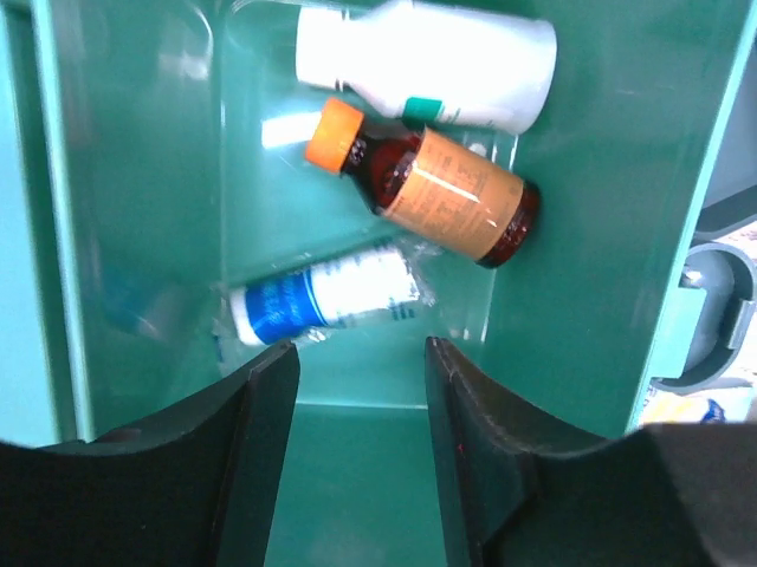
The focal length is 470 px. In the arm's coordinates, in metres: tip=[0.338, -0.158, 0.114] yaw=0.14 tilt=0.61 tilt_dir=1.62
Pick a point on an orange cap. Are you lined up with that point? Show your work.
Orange cap: pixel (327, 150)
Going straight down, the gripper lands at: (355, 292)
Gap right in the picture ≈ -0.011 m
Gap up in the picture ≈ 0.061 m
Picture right, in the arm's axes = (cos(yaw), sin(yaw)) = (cos(0.14), sin(0.14)) = (0.990, 0.140)
Picture up, in the arm's axes = (-sin(yaw), cos(yaw)) = (-0.140, 0.990)
Move = gap right × picture right + gap up × picture up = -0.011 × (0.990, 0.140) + 0.061 × (-0.140, 0.990) = (-0.019, 0.059) m
Target = tip + move = (0.338, -0.158) + (-0.019, 0.059) = (0.319, -0.099) m
Length of the move = √((-0.019)² + 0.059²) = 0.062 m
Lined up (within 0.02 m)? 0.062 ≥ 0.02, so no
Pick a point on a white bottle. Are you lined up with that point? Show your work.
White bottle: pixel (424, 62)
Going straight down, the gripper lands at: (355, 292)
Gap right in the picture ≈ 0.026 m
Gap up in the picture ≈ 0.093 m
Picture right, in the arm's axes = (cos(yaw), sin(yaw)) = (cos(0.14), sin(0.14)) = (0.990, 0.140)
Picture up, in the arm's axes = (-sin(yaw), cos(yaw)) = (-0.140, 0.990)
Move = gap right × picture right + gap up × picture up = 0.026 × (0.990, 0.140) + 0.093 × (-0.140, 0.990) = (0.013, 0.096) m
Target = tip + move = (0.338, -0.158) + (0.013, 0.096) = (0.351, -0.062) m
Length of the move = √(0.013² + 0.096²) = 0.097 m
Lined up (within 0.02 m)? 0.097 ≥ 0.02, so no
